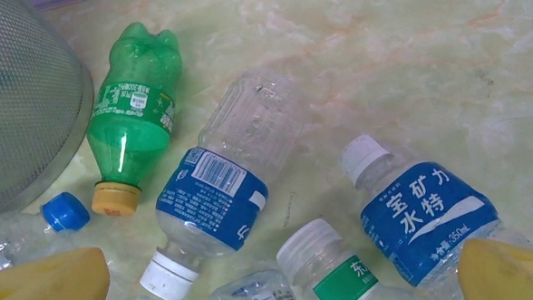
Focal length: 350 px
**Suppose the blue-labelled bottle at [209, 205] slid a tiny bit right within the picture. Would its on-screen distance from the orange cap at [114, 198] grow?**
Yes.

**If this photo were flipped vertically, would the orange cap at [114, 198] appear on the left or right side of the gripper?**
Left.

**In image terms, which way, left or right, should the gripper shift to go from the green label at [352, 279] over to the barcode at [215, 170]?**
Left.

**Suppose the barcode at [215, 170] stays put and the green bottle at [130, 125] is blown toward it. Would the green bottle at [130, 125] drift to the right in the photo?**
Yes.

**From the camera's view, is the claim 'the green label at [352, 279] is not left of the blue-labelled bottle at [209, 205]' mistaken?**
No.

